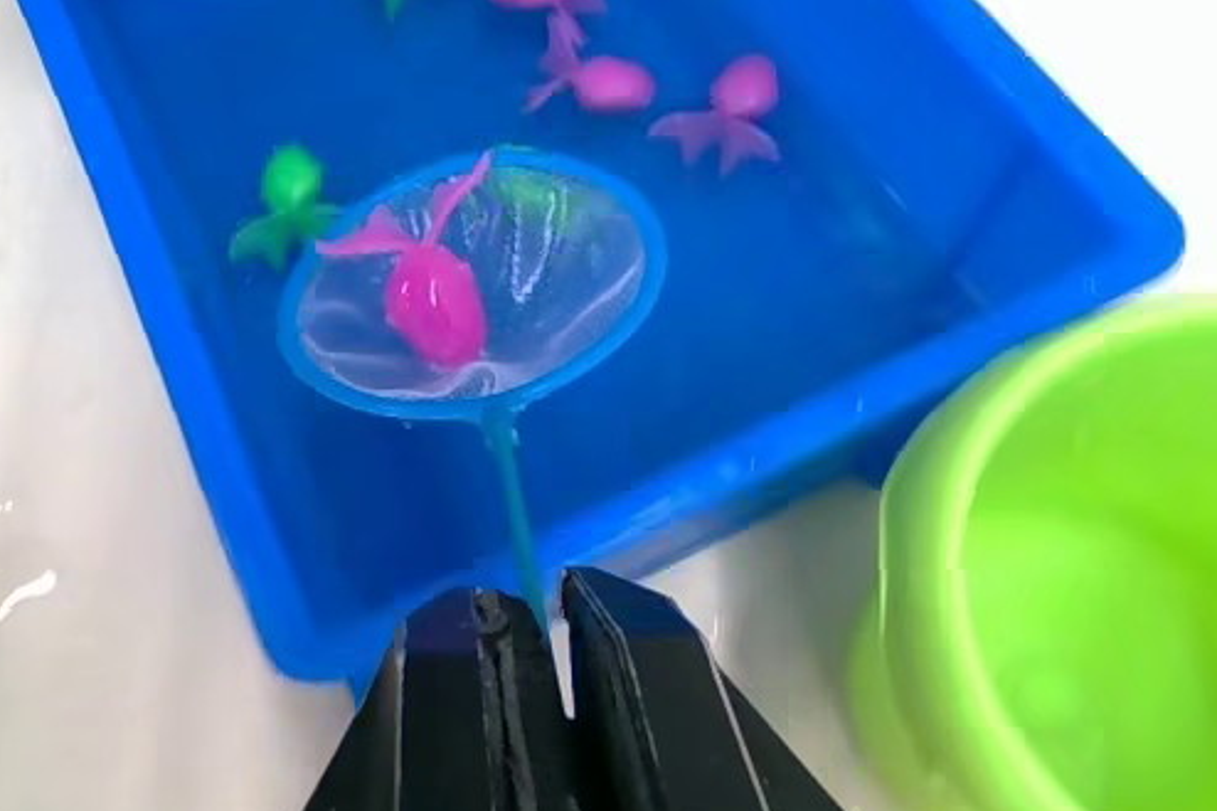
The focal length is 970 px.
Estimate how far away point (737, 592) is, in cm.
23.2
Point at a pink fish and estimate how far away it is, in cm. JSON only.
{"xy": [607, 85], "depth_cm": 26.8}
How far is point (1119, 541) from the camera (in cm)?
21.4
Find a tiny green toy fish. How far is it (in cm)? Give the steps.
Position in the image: (289, 186)
Opposite edges: (269, 263), (315, 159)
Span in pixels = √((315 - 269)² + (263 - 159)²) = 114 px
Physical span ≈ 3.2 cm
Depth = focal length · physical span / span in pixels = 970 · 3.2 / 114 = 27.2 cm
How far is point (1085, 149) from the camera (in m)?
0.196
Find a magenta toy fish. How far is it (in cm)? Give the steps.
Position in the image: (745, 97)
Opposite edges: (689, 161), (776, 94)
Span in pixels = √((776 - 689)² + (161 - 94)²) = 110 px
Physical span ≈ 2.8 cm
Depth = focal length · physical span / span in pixels = 970 · 2.8 / 110 = 24.7 cm
